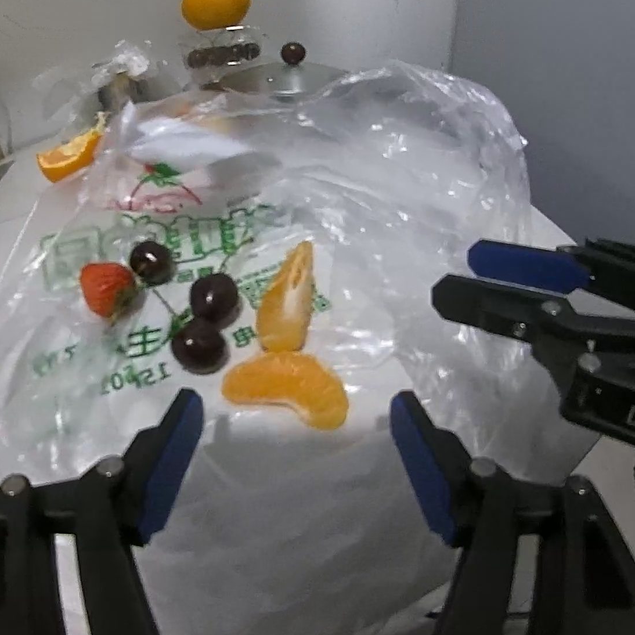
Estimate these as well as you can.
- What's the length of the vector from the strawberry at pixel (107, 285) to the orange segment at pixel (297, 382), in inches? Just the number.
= 4.6
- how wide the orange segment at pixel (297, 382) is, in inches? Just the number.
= 1.0
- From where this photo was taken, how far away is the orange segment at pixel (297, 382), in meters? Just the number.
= 0.155
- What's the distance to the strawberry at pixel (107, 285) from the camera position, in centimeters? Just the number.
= 17.7
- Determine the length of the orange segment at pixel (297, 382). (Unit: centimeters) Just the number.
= 5.4
